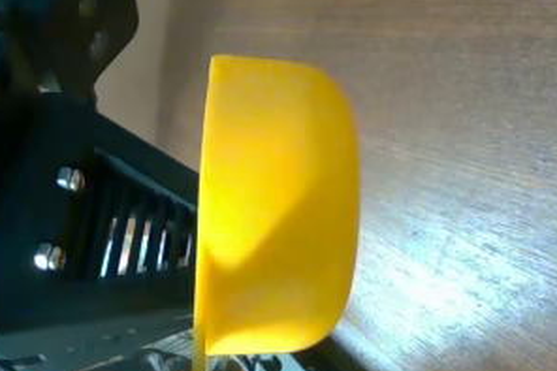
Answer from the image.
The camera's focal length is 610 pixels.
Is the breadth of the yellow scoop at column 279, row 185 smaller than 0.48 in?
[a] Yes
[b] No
[b] No
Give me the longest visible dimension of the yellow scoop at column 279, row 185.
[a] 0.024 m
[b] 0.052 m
[b] 0.052 m
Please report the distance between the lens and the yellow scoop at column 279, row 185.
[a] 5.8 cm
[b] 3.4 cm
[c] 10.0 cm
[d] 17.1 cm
[c] 10.0 cm
